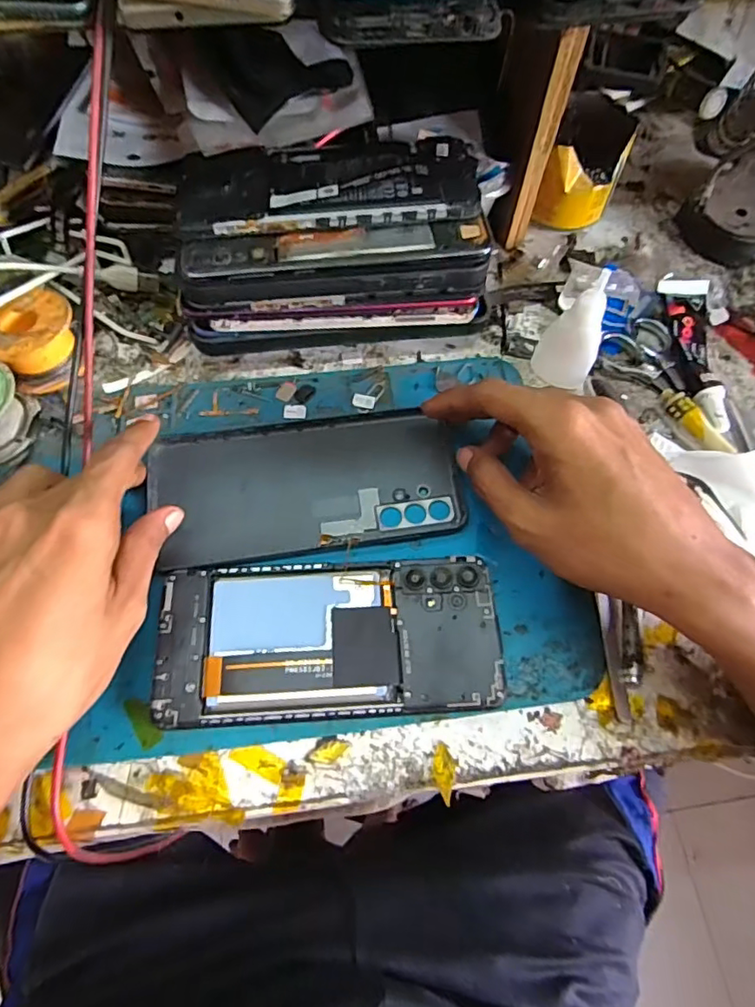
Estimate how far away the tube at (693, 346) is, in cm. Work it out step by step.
Opposite edges: (697, 279), (720, 434)
Physical size across the view ~ 9.4 cm
Size in pixels = sqrt((720 - 697)**2 + (434 - 279)**2) = 157 px
Focal length ~ 560 px
Distance = focal length * physical size / size in pixels = 560 * 9.4 / 157 = 33.5 cm
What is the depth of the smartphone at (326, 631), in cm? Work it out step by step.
Opposite edges: (156, 654), (500, 634)
Physical size across the view ~ 16.3 cm
Size in pixels = sqrt((500 - 156)**2 + (654 - 634)**2) = 345 px
Distance = focal length * physical size / size in pixels = 560 * 16.3 / 345 = 26.5 cm
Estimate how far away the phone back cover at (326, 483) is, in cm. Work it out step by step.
Opposite edges: (147, 509), (454, 464)
Physical size across the view ~ 16.7 cm
Size in pixels = sqrt((454 - 147)**2 + (509 - 464)**2) = 310 px
Distance = focal length * physical size / size in pixels = 560 * 16.7 / 310 = 30.2 cm
